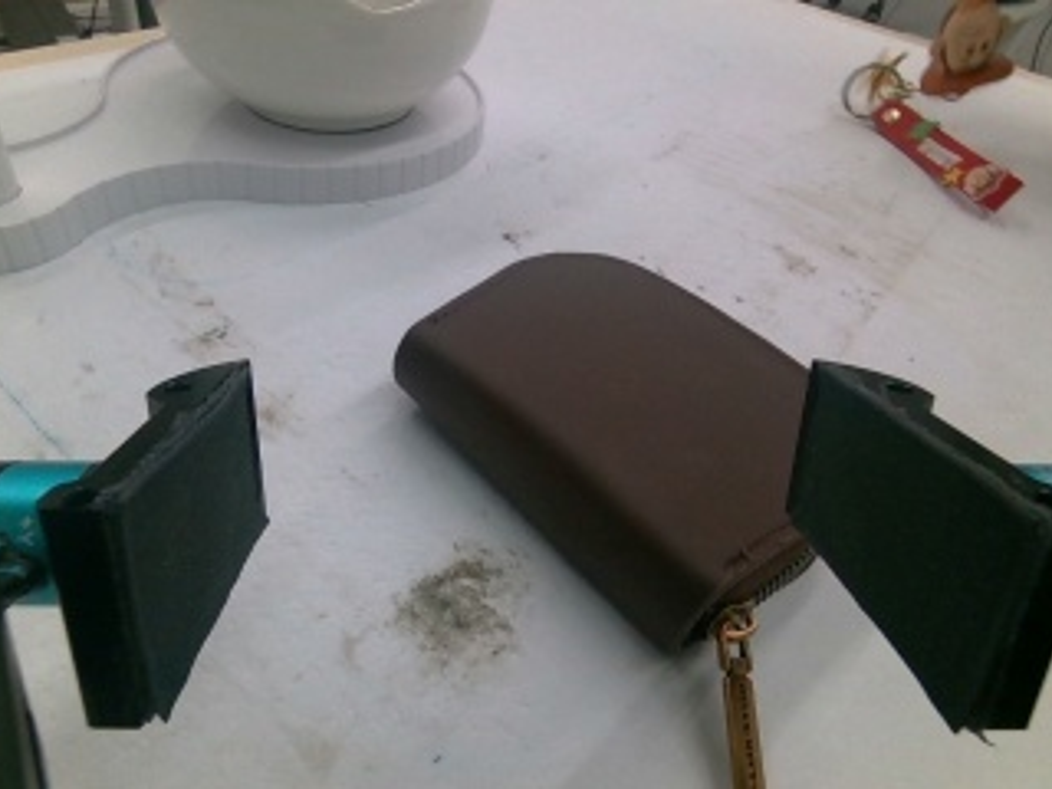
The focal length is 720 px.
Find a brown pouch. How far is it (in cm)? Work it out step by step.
Location: (609, 399)
Opposite edges: (499, 274), (793, 575)
Size in pixels = √((793 - 499)² + (575 - 274)²) = 421 px
Physical size ≈ 11.0 cm
Depth = focal length × physical size / size in pixels = 720 × 11.0 / 421 = 18.8 cm
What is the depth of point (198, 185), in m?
0.27
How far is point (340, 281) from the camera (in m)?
0.24
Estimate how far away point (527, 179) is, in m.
0.32
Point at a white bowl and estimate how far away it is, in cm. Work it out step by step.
Location: (330, 64)
Opposite edges: (195, 65), (458, 65)
Size in pixels = 458 - 195 = 263 px
Physical size ≈ 10.0 cm
Depth = focal length × physical size / size in pixels = 720 × 10.0 / 263 = 27.4 cm
